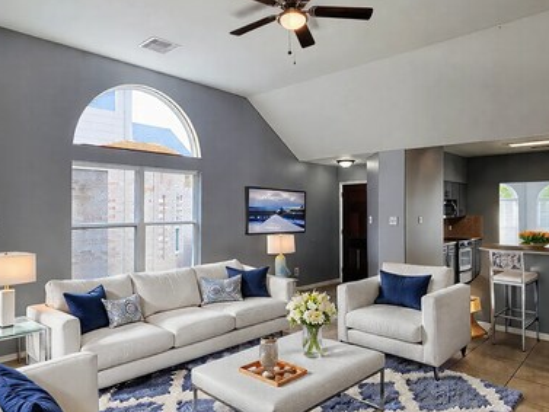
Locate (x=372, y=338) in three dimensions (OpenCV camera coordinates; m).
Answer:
(0.81, 1.11, 3.72)

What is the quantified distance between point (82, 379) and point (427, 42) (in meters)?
3.69

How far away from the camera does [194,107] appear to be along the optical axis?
17.0ft

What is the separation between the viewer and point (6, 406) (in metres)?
1.53

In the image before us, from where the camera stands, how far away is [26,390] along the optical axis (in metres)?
1.62

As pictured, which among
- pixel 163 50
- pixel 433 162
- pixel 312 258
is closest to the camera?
pixel 163 50

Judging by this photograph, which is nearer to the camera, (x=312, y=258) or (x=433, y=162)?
(x=433, y=162)

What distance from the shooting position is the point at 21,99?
3794mm

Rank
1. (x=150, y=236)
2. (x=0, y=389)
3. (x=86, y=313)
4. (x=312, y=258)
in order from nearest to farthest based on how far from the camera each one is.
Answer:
(x=0, y=389)
(x=86, y=313)
(x=150, y=236)
(x=312, y=258)

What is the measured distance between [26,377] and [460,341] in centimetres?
319

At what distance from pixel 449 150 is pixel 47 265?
5399 mm

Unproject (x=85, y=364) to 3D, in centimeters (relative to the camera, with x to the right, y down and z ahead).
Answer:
(-93, 78, 212)

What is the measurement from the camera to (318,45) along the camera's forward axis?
4.02 meters

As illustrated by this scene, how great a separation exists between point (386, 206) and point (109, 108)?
344 cm

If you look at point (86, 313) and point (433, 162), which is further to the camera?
point (433, 162)

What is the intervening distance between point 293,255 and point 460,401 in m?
3.73

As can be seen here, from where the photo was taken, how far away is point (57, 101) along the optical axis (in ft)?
13.2

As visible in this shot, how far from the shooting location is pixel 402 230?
537cm

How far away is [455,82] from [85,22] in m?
3.37

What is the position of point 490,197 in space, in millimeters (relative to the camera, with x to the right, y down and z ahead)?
(3479, -144, 7212)

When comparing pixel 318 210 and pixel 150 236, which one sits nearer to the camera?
pixel 150 236

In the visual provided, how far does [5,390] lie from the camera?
5.31 ft

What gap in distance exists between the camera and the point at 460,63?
4006 millimetres
